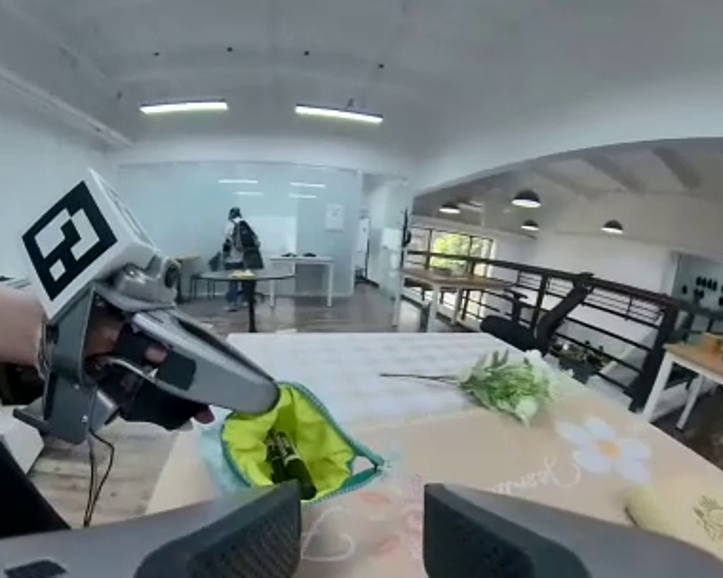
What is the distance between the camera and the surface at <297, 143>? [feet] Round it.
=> Roughly 16 ft
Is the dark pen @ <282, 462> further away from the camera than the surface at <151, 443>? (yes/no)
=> No
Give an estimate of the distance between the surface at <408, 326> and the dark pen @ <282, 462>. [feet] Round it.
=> Roughly 13 ft
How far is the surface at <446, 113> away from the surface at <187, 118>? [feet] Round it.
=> Roughly 14 ft
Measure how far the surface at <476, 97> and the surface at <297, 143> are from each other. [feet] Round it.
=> Roughly 9 ft
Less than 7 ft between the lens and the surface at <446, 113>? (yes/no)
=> No
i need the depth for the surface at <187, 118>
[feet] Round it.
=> Roughly 14 ft
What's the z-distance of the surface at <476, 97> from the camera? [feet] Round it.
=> Roughly 13 ft
